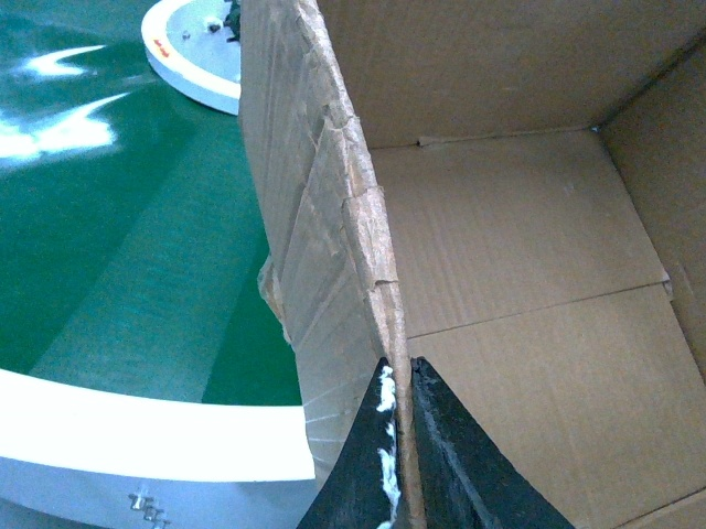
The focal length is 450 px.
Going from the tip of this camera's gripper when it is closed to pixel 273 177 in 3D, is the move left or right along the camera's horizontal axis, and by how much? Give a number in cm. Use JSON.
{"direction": "left", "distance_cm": 4.8}

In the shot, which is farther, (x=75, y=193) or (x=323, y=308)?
(x=75, y=193)

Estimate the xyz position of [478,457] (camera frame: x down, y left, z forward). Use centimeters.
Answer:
(2.9, -1.8, 7.1)

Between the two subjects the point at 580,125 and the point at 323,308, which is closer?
the point at 323,308

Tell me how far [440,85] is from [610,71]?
5.30 inches

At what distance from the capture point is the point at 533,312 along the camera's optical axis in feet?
1.040

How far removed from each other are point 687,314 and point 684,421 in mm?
81

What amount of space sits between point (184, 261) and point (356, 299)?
0.449 meters

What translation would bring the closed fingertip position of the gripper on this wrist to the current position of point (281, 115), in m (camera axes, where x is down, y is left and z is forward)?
(-0.079, 0.037, 0.058)

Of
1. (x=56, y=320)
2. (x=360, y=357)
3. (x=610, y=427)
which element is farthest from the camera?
(x=56, y=320)

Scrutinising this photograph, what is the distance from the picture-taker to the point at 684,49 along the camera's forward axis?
12.56 inches

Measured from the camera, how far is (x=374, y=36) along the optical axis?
0.243 m

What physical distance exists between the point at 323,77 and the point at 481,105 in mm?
237

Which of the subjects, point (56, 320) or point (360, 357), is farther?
point (56, 320)

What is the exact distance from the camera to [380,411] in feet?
0.262

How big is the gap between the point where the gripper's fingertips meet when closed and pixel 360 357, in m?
0.016

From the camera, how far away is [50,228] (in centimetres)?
50.4

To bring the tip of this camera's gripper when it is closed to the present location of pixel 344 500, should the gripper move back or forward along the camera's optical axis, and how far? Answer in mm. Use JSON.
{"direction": "back", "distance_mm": 37}

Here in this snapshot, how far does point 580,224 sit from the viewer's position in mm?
355

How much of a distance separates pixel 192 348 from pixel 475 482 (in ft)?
1.372

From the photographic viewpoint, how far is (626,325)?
329 mm

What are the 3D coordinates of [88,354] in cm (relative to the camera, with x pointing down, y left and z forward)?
(7.5, 25.6, 41.6)

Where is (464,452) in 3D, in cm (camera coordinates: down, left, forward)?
(2.9, -1.6, 7.2)

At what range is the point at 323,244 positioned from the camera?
0.133 meters

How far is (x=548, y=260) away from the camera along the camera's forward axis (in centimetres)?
33.5

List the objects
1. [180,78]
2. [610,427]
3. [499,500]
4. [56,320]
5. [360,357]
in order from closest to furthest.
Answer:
[499,500] → [360,357] → [610,427] → [56,320] → [180,78]

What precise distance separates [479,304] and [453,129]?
0.137m
